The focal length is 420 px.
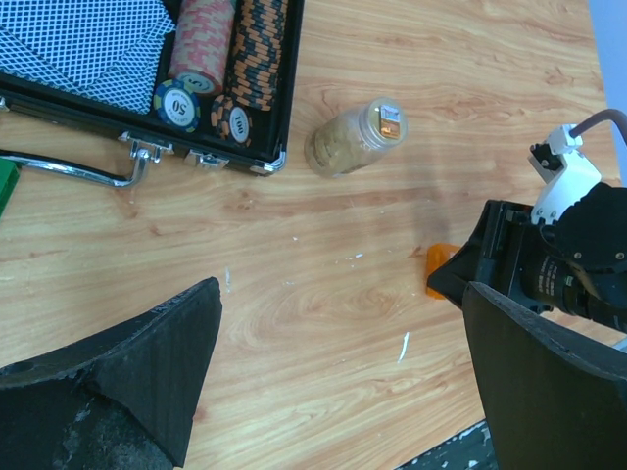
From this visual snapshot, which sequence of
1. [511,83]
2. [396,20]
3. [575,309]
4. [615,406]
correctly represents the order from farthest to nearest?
[511,83] → [396,20] → [575,309] → [615,406]

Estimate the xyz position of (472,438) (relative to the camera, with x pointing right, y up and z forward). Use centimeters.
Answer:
(17.8, -22.8, 45.8)

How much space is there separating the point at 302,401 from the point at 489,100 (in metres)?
0.44

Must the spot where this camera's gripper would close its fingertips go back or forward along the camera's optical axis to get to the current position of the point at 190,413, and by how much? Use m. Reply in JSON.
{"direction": "back", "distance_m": 0.025}

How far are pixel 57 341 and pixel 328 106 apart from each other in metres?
0.30

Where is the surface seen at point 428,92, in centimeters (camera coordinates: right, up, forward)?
(13.5, 16.7, 48.9)

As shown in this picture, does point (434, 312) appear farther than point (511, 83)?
No

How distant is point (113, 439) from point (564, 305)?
31.9 cm

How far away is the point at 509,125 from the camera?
21.97 inches

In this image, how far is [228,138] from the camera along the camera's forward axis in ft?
1.09

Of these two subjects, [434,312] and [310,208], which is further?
[434,312]

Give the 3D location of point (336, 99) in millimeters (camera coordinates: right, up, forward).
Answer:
(23, 135, 423)

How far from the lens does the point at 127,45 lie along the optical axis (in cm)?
30.6

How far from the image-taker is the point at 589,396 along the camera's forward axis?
7.1 cm

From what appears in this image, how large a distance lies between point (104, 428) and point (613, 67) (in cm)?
95.3

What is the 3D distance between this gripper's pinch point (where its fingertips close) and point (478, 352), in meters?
0.05

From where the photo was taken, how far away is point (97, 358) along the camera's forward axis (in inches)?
3.19

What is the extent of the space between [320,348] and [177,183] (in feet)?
0.61

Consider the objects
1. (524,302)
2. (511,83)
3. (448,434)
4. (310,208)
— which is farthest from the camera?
(511,83)

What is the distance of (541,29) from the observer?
628 mm

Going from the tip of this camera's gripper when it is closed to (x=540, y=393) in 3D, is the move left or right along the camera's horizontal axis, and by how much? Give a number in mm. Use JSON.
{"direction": "right", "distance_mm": 40}

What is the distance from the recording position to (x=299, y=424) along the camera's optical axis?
36.3 centimetres

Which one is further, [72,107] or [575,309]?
[575,309]

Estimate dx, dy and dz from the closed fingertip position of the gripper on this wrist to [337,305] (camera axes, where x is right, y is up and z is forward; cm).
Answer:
(1.3, -4.7, 24.7)

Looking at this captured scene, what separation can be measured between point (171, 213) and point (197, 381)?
226mm

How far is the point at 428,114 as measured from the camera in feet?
1.59

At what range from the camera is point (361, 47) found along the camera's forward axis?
17.58 inches
